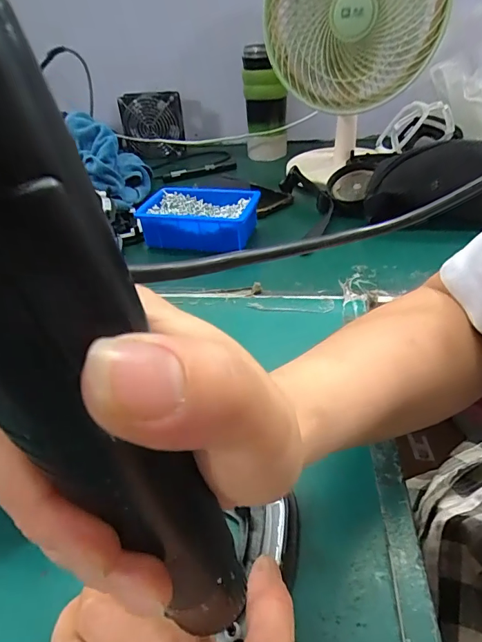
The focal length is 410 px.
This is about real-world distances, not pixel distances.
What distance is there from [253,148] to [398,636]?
2.686ft

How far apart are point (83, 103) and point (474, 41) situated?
765mm

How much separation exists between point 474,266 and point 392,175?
0.333 meters

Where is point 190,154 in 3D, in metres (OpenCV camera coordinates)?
(-0.110, -0.368, 0.905)

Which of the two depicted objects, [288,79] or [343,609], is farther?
[288,79]

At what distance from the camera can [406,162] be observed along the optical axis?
0.538 meters

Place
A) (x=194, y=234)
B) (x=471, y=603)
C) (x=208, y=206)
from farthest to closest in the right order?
1. (x=208, y=206)
2. (x=194, y=234)
3. (x=471, y=603)

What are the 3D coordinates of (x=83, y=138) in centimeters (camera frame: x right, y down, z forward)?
(-25.6, -29.7, 66.7)

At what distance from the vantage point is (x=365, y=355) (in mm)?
214

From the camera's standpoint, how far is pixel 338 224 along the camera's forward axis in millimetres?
575

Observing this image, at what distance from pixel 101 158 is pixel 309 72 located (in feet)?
1.063

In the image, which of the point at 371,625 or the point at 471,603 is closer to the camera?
the point at 371,625

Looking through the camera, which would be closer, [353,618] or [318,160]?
[353,618]

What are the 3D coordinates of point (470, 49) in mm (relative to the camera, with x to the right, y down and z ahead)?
(365, -432, 652)

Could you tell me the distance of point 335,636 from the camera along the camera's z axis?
7.96 inches

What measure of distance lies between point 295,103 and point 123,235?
0.416 metres

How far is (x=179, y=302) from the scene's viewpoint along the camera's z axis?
1.465ft

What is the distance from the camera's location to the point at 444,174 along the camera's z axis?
1.735ft

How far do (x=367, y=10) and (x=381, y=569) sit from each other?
1.985ft

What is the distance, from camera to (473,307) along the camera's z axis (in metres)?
0.253

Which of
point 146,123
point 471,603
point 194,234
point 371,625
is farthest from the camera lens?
point 146,123

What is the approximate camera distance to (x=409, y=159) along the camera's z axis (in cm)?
53.7

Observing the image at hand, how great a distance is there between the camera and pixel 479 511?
346mm
